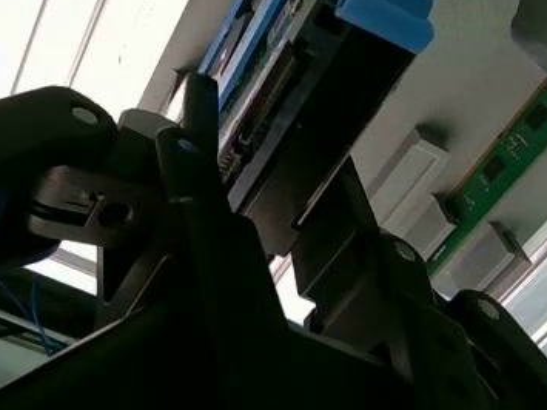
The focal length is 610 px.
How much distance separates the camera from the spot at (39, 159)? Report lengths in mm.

93 millimeters

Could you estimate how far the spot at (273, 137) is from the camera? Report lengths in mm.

125 millimeters

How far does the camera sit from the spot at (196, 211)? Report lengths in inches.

3.8 inches

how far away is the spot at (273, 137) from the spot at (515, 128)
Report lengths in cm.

19.3 centimeters

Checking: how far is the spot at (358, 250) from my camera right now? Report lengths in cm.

13.2 centimeters

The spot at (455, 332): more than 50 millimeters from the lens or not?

yep

